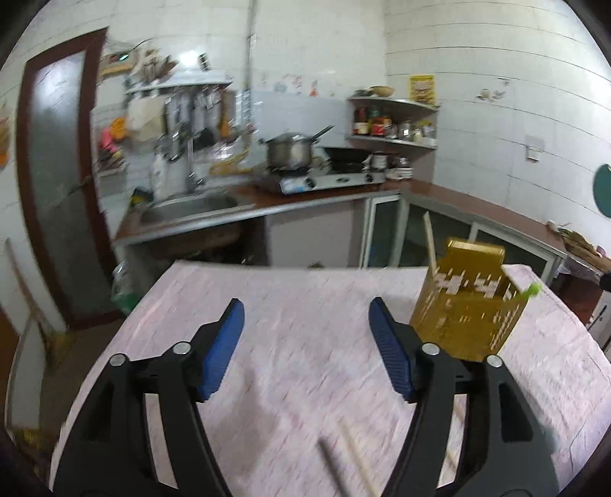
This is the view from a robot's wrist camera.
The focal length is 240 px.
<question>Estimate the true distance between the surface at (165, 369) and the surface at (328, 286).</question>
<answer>41.5 cm</answer>
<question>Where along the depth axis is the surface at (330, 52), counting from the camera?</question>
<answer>135.2 cm</answer>
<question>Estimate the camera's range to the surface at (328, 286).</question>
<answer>46.2 cm</answer>
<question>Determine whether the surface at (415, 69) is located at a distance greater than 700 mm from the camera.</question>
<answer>yes</answer>
